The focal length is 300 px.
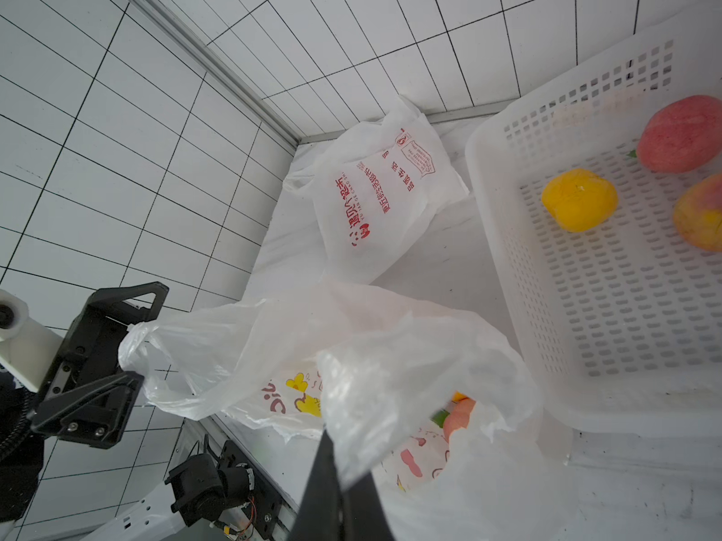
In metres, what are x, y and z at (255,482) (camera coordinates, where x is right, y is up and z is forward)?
(-0.206, -0.382, 0.571)

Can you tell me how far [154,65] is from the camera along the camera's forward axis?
59.9 centimetres

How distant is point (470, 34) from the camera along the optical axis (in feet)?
1.496

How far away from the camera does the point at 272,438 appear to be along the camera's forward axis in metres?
0.589

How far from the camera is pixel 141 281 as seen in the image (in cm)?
64.4

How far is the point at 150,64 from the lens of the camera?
0.596m

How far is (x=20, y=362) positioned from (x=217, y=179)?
0.593 m

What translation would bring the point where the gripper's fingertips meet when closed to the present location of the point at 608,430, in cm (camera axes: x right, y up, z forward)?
(20.8, -7.2, 16.9)

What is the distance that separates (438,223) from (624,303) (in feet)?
0.850

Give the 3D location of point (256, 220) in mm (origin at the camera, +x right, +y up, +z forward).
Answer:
(-305, 134, 849)

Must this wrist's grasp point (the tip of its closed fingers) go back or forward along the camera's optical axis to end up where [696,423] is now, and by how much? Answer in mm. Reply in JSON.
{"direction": "forward", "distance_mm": 144}

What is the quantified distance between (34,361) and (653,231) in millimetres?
642

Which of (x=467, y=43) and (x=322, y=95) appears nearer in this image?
(x=467, y=43)

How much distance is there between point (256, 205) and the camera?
33.08 inches

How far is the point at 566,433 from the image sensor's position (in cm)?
35.8

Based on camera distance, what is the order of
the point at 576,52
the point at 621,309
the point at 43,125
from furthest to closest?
1. the point at 43,125
2. the point at 576,52
3. the point at 621,309

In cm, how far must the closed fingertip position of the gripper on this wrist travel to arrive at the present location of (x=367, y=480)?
2.6

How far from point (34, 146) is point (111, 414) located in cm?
53.1

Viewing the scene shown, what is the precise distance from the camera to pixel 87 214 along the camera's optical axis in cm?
55.3

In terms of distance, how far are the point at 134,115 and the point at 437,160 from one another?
23.99 inches

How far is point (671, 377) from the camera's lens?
324 mm

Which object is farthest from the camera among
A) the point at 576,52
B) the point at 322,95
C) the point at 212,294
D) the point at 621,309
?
the point at 212,294

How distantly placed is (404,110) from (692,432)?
0.577 m

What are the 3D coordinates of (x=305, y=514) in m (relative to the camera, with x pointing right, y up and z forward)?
(-0.012, -0.047, 0.061)

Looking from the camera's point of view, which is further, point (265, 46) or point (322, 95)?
point (322, 95)

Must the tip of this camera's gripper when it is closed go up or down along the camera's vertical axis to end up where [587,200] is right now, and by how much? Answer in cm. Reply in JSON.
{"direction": "up", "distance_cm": 12.5}

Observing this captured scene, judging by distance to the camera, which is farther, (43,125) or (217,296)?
(217,296)
